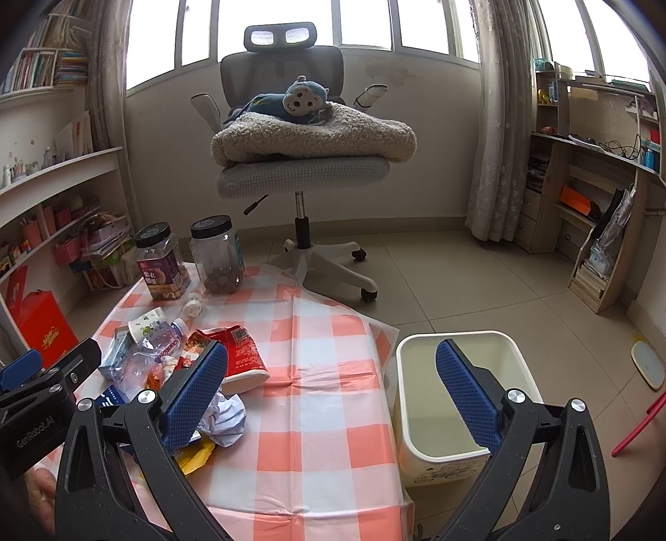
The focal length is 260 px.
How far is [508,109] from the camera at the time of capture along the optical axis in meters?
0.877

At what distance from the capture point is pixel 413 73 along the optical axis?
3.388 feet

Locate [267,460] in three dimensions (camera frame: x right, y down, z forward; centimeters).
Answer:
(-7.9, 22.4, 23.9)

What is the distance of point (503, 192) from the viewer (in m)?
1.103

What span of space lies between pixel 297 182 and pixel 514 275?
1093mm

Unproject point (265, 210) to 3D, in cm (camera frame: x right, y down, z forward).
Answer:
(-37.4, -33.8, 135.5)

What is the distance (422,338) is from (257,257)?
104.6cm

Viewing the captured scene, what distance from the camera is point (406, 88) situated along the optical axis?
1079 mm

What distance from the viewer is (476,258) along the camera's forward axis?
3.854ft

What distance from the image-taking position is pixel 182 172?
115.1cm

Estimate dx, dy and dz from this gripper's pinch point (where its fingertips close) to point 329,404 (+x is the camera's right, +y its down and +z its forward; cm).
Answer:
(-0.7, 14.1, 18.3)

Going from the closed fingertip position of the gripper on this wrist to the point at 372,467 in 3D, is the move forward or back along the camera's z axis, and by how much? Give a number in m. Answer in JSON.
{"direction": "forward", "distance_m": 0.101}

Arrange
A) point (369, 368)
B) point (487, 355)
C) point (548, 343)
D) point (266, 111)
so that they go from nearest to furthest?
point (369, 368) → point (487, 355) → point (266, 111) → point (548, 343)

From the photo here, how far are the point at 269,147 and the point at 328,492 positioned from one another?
66.2 cm

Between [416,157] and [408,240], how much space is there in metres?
0.476

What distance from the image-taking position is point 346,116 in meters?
0.585

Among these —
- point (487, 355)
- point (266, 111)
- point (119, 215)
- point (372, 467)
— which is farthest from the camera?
point (119, 215)

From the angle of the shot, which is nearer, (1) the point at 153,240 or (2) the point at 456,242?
(1) the point at 153,240

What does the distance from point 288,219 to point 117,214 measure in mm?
1053

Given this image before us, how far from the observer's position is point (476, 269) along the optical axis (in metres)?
1.088

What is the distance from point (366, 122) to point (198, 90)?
1031mm

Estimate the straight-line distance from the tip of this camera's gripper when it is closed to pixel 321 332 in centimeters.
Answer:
31.2

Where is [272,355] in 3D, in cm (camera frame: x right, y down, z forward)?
(-9.8, 13.4, 39.1)

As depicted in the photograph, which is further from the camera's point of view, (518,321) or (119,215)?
(119,215)

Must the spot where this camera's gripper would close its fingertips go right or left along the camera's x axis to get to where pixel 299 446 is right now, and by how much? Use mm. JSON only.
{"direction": "left", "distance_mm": 42}

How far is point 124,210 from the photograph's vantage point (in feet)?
3.616

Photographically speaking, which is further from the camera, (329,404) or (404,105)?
(404,105)
